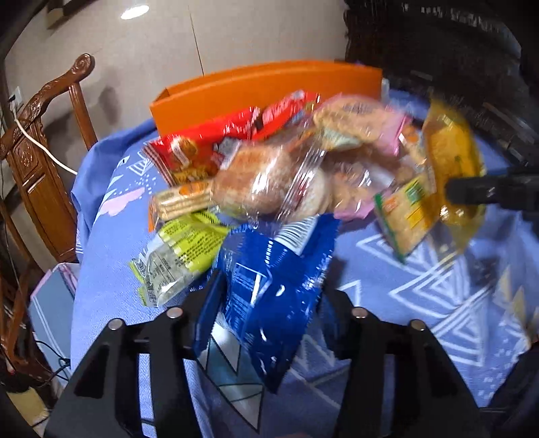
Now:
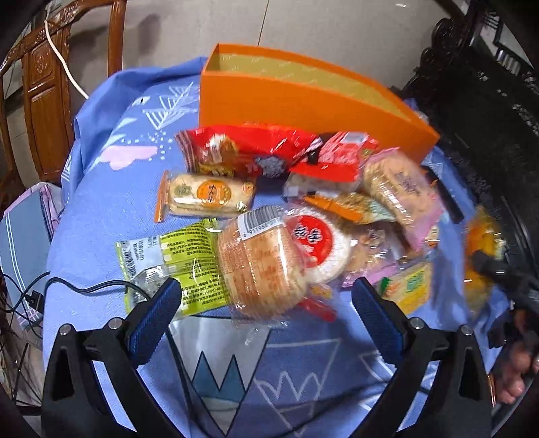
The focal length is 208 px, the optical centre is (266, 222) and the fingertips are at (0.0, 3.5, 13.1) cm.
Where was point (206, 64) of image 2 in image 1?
[154, 99]
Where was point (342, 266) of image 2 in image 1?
[323, 199]
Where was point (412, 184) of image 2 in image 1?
[363, 107]
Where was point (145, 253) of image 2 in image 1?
[149, 246]
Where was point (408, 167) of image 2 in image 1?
[354, 98]
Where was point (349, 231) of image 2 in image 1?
[317, 165]
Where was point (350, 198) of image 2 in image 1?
[302, 135]
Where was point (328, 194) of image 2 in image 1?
[280, 141]
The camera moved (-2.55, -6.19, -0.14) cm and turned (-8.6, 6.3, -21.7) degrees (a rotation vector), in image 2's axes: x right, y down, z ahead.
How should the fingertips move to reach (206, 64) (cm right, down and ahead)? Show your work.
Match in image 1: (154, 99)
Lens distortion: too large to triangulate
Depth by eye ≈ 15.1 cm
Right of the camera ≈ -5.8 cm
Down from the camera ≈ -15.1 cm
Offset = (right, down, depth) - fingertips = (-5.8, -15.1, 15.1) - (0.0, 3.5, 13.1) = (-5.8, -18.6, 2.0) cm
Is that point where the fingertips would close? no
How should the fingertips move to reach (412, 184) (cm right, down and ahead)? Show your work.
Match in image 1: (363, 107)
Lens distortion: too large to triangulate
Depth by eye ≈ 16.9 cm
Right of the camera ≈ 14.7 cm
Down from the camera ≈ -3.8 cm
Offset = (right, down, depth) - fingertips = (14.7, -3.8, 16.9) - (0.0, 3.5, 13.1) = (14.7, -7.3, 3.8) cm
Is that point where the fingertips would close? no
